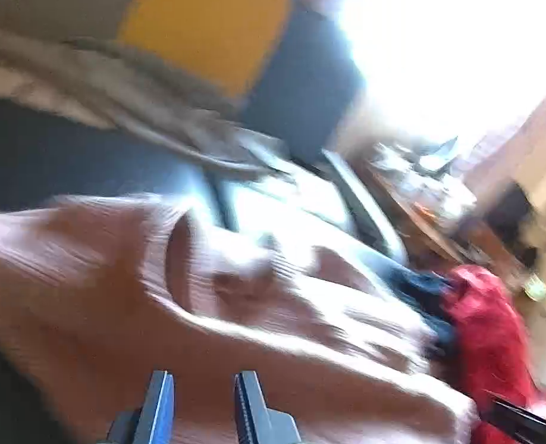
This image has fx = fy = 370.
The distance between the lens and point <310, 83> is 1.089 meters.
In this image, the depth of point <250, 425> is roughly 0.084 meters.
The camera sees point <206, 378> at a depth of 0.161 meters.
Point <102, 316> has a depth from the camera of 0.159 meters.
